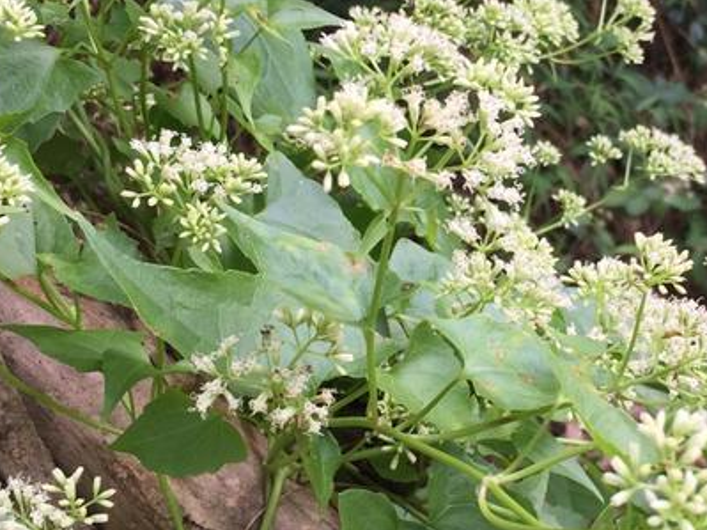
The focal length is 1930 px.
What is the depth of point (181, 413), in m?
0.488
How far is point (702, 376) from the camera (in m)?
0.508
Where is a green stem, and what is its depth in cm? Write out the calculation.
Location: (378, 312)
Endpoints: (369, 422), (399, 192)
Size in the image = sqrt((399 - 369)^2 + (422 - 192)^2) = 232 px
Actual size ≈ 5.7 cm
Distance from the camera = focal length * actual size / size in the image = 1930 * 5.7 / 232 = 47.4 cm
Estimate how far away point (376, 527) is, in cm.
49.4
